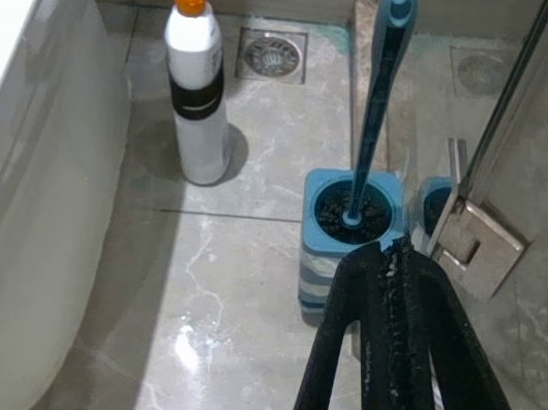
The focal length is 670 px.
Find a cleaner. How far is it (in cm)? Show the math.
Position in the image: (192, 38)
Endpoints: (169, 83), (224, 77)
Size in pixels = √((224 - 169)² + (83 - 77)²) = 55 px
Real size ≈ 5.8 cm
Distance from the camera = focal length · real size / size in pixels = 670 · 5.8 / 55 = 70.7 cm
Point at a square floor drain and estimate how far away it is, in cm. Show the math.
Position in the image: (271, 52)
Endpoints: (238, 53), (304, 58)
Size in pixels = √((304 - 238)² + (58 - 53)²) = 66 px
Real size ≈ 9.4 cm
Distance from the camera = focal length · real size / size in pixels = 670 · 9.4 / 66 = 95.4 cm
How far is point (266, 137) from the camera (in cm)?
88.4
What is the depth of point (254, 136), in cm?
88.2
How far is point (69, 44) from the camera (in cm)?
49.2
